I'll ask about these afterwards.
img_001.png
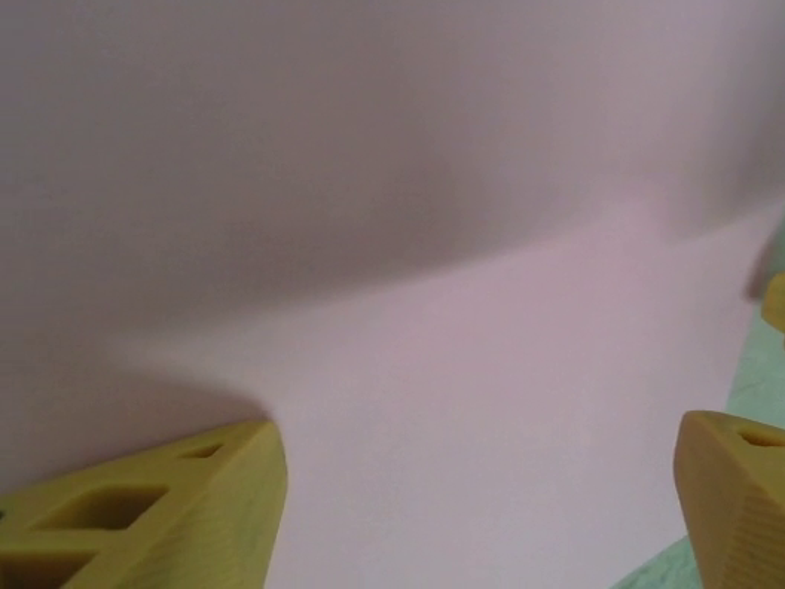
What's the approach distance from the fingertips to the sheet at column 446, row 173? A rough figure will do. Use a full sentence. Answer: Along where the gripper points, the separation between its tips and the sheet at column 446, row 173 is 23 millimetres.
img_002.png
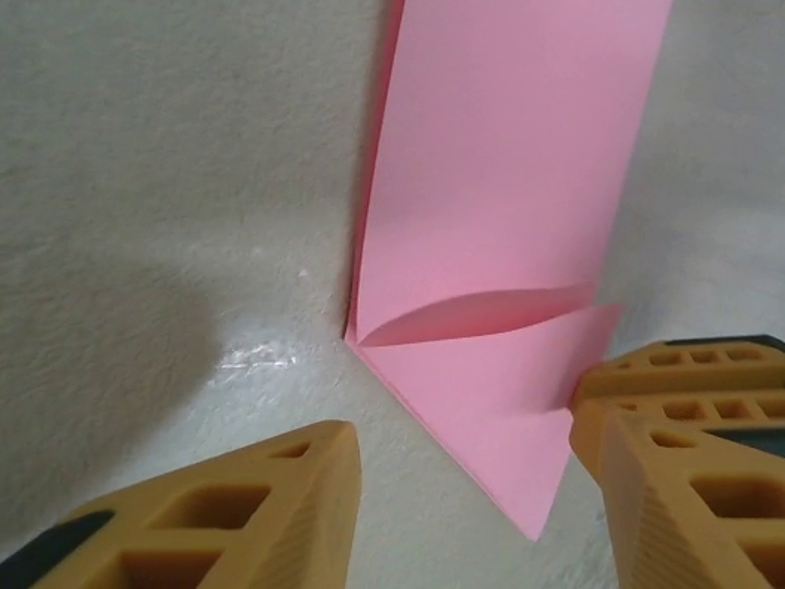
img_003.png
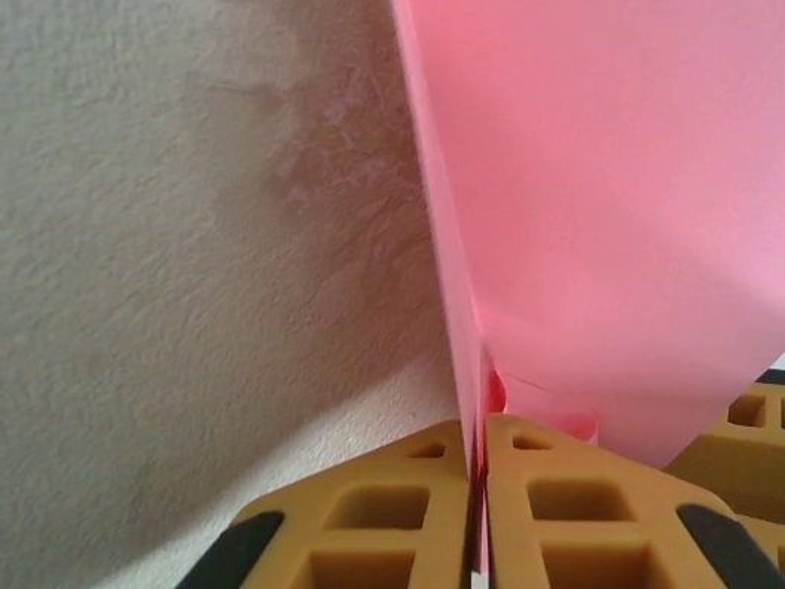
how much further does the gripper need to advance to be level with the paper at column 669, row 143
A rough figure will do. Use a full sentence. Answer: Ignoring sideways offset, the paper at column 669, row 143 is ahead of the fingertips along the gripper's pointing direction by 21 millimetres.
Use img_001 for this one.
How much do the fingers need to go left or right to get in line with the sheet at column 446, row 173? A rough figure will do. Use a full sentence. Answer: Lining my fingers up with the sheet at column 446, row 173 takes a sideways move of 5 millimetres left.
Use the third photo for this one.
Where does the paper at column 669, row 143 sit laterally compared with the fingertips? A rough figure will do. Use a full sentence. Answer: Relative to the jaws, the side-to-side position of the paper at column 669, row 143 is 31 millimetres right.
